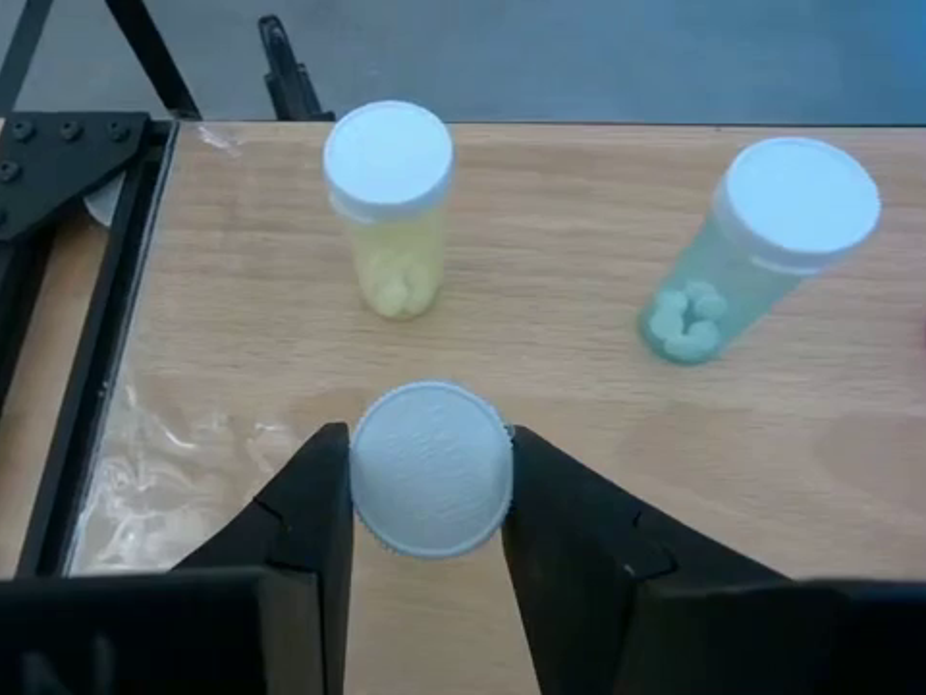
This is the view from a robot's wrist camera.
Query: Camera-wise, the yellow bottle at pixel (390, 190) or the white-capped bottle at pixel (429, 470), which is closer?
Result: white-capped bottle
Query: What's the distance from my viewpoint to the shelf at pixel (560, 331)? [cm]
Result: 17.5
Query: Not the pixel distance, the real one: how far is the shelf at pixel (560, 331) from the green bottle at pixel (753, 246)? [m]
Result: 0.063
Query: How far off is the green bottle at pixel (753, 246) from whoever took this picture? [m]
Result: 0.116
